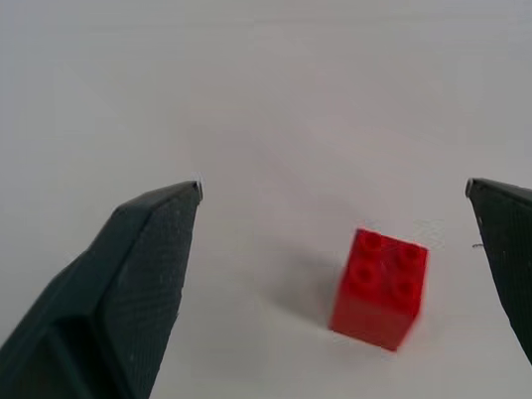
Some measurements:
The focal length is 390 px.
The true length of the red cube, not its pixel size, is 0.042 m.
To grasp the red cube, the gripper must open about 0.028 m.
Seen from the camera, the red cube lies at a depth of 0.135 m.
